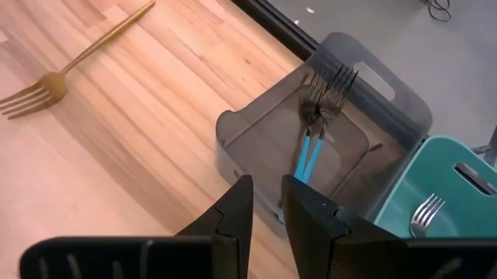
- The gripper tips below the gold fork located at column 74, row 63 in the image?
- Yes.
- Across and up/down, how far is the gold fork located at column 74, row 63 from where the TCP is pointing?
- 20.0 cm to the left / 4.0 cm up.
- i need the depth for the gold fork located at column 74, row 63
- About 27.4 cm.
